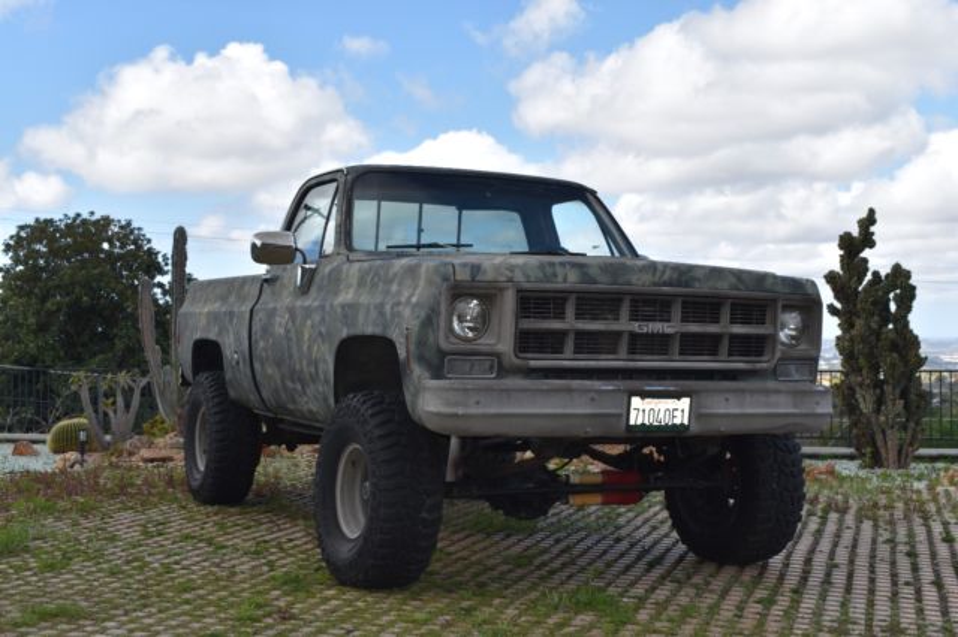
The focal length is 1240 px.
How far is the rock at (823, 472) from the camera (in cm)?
1214.8
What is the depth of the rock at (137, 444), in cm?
1576.6
